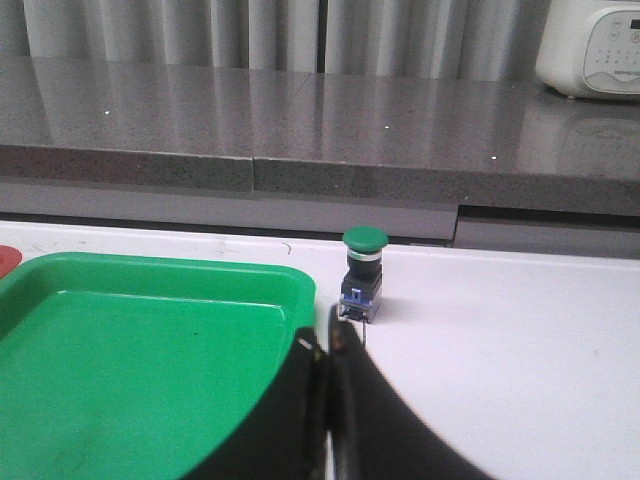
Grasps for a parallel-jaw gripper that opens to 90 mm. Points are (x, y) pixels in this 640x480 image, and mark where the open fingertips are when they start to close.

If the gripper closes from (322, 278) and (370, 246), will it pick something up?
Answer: Yes

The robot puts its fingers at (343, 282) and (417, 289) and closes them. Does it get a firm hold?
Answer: No

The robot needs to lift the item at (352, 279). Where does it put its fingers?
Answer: [[328, 264], [397, 270]]

